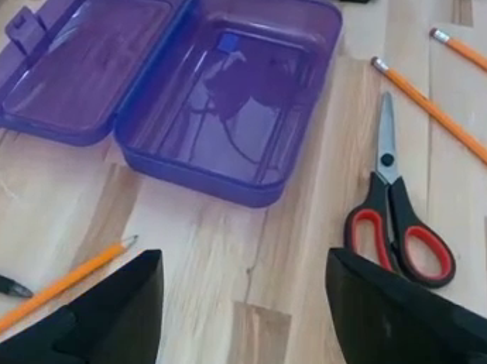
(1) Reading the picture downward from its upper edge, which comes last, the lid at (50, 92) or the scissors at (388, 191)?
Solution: the scissors
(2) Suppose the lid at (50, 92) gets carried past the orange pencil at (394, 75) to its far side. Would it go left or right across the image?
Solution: right
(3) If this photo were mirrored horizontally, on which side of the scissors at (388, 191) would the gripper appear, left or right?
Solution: right
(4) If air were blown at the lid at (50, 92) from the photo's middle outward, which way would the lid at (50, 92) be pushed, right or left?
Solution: left
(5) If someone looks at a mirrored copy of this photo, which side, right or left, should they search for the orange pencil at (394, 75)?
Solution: left
